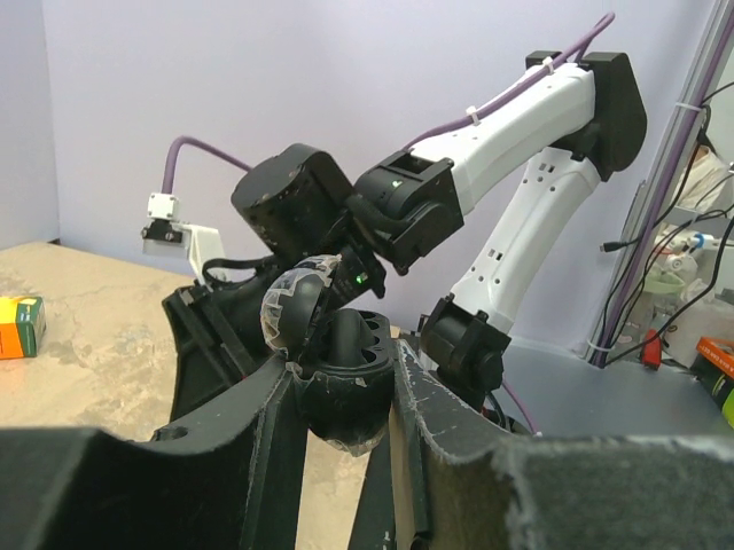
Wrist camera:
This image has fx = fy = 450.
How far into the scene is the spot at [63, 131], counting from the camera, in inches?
31.9 in
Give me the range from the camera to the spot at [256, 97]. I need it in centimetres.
72.7 cm
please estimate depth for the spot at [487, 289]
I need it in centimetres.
45.9 cm
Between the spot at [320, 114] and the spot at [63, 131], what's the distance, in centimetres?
49.2 cm
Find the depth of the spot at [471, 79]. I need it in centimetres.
66.4 cm
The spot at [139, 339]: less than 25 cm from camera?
no
